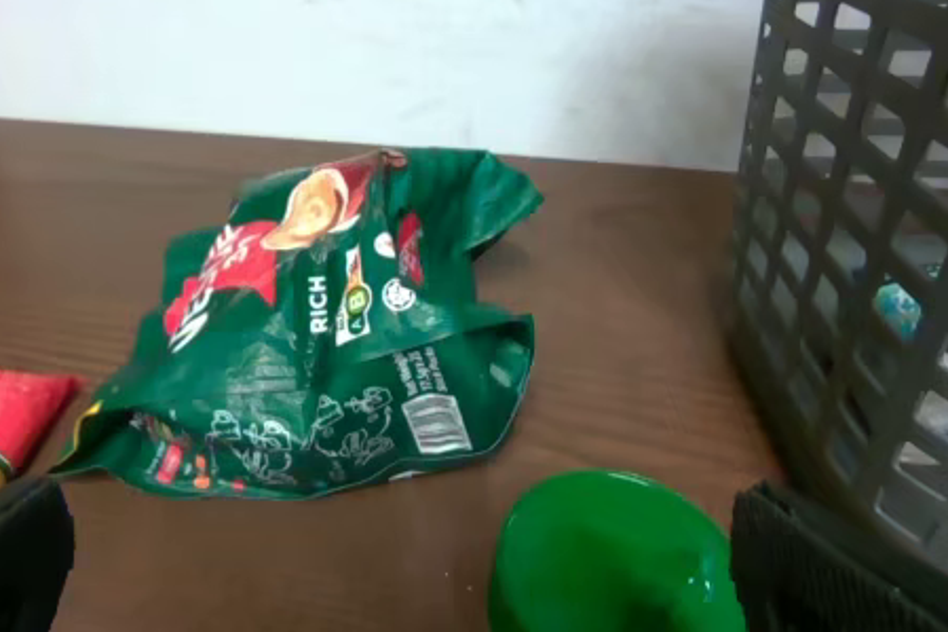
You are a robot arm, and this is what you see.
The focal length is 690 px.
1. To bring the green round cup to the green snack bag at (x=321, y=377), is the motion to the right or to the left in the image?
left
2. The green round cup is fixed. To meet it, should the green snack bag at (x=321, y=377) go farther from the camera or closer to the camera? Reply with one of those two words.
closer
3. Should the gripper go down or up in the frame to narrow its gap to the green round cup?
down
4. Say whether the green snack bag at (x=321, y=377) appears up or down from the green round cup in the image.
up
